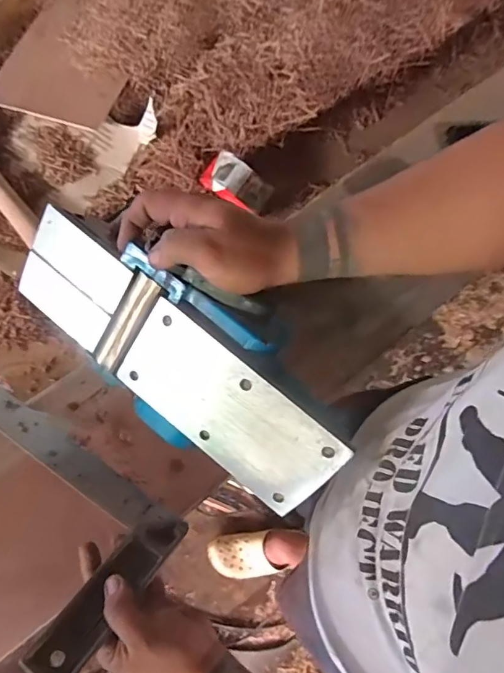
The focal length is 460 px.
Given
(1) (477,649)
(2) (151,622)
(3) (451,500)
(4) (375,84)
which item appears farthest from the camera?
(4) (375,84)

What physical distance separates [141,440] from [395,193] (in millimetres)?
338

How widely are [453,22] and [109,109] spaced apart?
0.63 metres

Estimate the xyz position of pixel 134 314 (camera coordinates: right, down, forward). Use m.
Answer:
(-0.115, -0.014, 0.424)

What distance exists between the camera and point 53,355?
614 millimetres

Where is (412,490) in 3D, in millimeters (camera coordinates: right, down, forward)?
(108, 116, 342)

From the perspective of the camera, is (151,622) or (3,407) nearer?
(151,622)

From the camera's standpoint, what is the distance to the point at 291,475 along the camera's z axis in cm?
41.8

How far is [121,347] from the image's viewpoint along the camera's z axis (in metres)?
0.44

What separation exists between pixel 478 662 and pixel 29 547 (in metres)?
0.42

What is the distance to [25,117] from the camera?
731mm

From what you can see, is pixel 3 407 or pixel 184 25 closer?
pixel 3 407

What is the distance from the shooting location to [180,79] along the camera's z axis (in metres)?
0.78

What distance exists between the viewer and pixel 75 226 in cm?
42.0

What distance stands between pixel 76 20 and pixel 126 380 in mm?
709

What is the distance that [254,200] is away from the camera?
75.7 centimetres

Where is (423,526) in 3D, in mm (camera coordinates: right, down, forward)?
(108, 131, 316)

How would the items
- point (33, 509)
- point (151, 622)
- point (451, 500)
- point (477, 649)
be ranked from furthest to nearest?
point (33, 509), point (151, 622), point (451, 500), point (477, 649)

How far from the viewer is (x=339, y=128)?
34.68 inches

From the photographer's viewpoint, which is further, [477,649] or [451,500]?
[451,500]

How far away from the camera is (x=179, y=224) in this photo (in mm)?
402

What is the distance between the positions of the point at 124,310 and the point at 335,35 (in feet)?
2.21

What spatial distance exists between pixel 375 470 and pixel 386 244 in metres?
0.18
